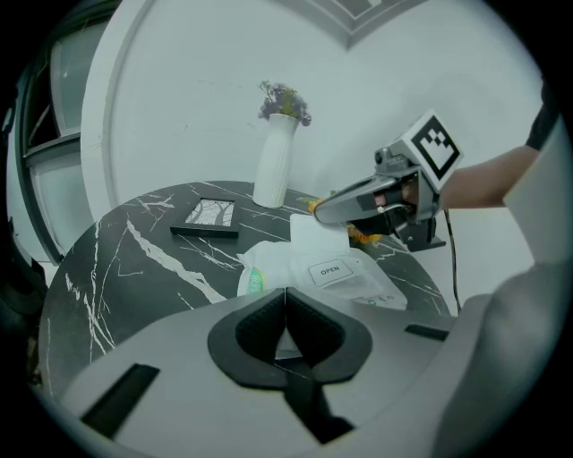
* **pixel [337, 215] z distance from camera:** 157 mm
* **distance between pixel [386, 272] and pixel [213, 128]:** 678 mm
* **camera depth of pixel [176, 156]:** 381 mm
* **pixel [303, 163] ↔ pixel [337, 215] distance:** 611 mm
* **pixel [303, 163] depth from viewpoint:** 675 mm
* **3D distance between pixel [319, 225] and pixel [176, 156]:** 549 mm
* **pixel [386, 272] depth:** 231 mm
